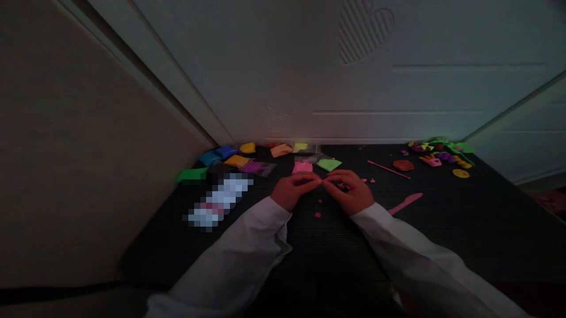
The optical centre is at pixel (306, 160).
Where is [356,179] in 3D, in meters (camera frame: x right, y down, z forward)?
(0.088, 0.045, 0.246)

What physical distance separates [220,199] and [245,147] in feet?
0.64

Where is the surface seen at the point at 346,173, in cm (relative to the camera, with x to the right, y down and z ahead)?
(7.4, 3.3, 26.1)

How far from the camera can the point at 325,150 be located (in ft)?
1.35

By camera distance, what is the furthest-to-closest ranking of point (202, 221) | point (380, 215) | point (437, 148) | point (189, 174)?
point (437, 148) > point (189, 174) > point (202, 221) > point (380, 215)

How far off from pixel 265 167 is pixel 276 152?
7.6 cm

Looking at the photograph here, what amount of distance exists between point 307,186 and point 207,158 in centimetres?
31.1

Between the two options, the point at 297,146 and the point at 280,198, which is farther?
the point at 297,146

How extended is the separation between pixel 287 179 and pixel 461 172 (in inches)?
16.72

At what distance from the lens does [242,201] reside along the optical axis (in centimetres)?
30.1

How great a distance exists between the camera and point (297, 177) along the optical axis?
257 millimetres

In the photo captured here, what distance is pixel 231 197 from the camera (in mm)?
305

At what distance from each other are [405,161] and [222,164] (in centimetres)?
48.5

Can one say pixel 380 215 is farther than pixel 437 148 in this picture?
No

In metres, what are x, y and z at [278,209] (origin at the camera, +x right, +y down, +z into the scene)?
(-0.045, 0.105, 0.226)

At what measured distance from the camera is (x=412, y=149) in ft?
1.33

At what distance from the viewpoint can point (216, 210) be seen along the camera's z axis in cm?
29.9

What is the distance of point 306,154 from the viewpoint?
39.9cm

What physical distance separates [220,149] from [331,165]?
1.052ft

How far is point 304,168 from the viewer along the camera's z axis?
1.151ft

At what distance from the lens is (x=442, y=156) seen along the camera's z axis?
1.247 feet

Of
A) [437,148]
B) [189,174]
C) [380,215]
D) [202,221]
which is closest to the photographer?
[380,215]
